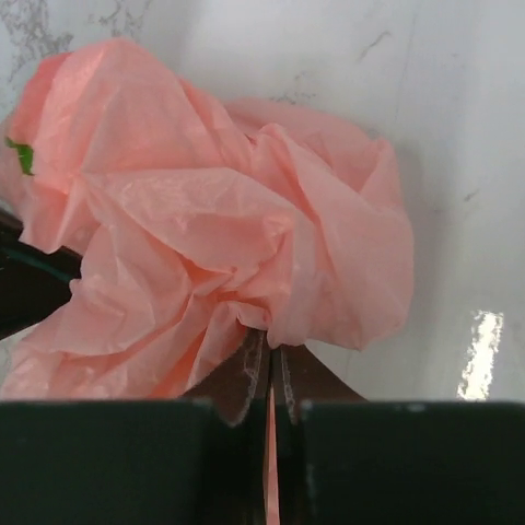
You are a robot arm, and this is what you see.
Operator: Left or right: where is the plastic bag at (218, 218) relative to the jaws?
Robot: Left.
